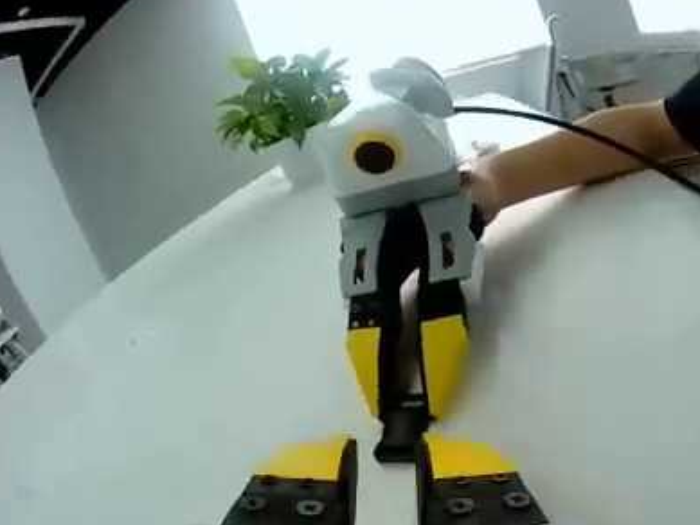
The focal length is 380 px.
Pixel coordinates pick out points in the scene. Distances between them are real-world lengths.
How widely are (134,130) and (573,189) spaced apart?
3050 mm

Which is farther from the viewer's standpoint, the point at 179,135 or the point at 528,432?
the point at 179,135

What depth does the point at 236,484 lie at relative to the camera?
18.6 cm

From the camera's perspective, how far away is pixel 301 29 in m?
2.02

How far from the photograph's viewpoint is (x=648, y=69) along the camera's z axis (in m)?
1.40

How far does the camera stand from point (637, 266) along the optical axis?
203 millimetres

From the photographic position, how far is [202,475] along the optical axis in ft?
0.66

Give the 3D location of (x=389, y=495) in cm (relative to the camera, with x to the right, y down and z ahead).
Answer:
(1.6, 10.5, 14.9)

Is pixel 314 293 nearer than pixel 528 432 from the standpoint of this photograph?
No

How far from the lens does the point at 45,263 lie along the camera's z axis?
2.00m

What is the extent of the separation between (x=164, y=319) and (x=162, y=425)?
0.838ft

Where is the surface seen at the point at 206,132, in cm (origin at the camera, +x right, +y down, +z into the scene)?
(-100.7, -89.7, 241.3)

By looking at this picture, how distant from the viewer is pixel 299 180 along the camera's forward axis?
92.7 centimetres

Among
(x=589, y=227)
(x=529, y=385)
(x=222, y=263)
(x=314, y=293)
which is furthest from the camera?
(x=222, y=263)

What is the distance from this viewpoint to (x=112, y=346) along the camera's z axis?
1.593ft

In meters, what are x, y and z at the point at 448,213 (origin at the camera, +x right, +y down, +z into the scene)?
(0.059, -0.030, 0.223)

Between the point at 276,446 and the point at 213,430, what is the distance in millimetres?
64

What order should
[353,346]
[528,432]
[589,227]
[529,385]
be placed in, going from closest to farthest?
[528,432] < [529,385] < [353,346] < [589,227]

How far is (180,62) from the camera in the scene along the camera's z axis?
2.20 m

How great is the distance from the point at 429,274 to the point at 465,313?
0.098ft

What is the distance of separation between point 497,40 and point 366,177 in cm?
218.6

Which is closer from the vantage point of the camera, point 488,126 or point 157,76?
point 488,126

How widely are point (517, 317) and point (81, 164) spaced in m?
3.72
